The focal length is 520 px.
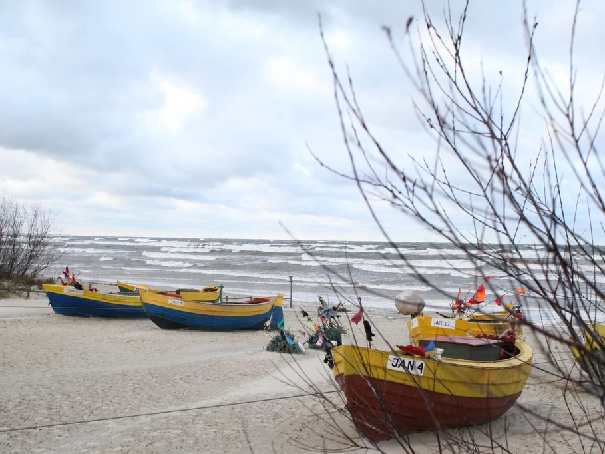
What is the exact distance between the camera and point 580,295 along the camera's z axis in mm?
1709

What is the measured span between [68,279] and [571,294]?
17.2m

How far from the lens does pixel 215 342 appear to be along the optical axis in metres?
12.7

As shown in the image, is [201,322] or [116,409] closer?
[116,409]

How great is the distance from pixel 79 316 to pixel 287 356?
867cm

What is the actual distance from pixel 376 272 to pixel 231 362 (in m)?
30.2

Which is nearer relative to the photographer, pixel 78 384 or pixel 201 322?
pixel 78 384

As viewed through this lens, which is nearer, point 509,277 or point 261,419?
point 509,277

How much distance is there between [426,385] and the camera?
553cm

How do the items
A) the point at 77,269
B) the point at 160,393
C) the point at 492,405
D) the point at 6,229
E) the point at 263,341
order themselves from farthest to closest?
the point at 77,269 > the point at 6,229 > the point at 263,341 > the point at 160,393 > the point at 492,405

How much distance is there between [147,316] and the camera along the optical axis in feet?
53.1

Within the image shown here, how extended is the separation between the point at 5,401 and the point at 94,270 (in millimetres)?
36454

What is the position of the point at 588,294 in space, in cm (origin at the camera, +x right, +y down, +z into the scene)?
(116, 27, 213)

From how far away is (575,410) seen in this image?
294 inches

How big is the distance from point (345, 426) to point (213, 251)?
55.0m

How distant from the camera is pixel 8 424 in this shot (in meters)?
6.38

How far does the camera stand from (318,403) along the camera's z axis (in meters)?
7.40

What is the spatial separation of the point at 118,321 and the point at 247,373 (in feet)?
26.3

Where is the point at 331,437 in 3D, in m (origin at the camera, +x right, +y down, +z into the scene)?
(0.35, 2.52, 6.22)

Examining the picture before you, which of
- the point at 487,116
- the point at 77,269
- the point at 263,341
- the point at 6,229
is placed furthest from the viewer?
the point at 77,269

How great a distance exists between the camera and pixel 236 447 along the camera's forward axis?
590 cm

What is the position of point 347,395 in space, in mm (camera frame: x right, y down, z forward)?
(243, 924, 2839)

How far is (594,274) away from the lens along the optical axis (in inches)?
69.8
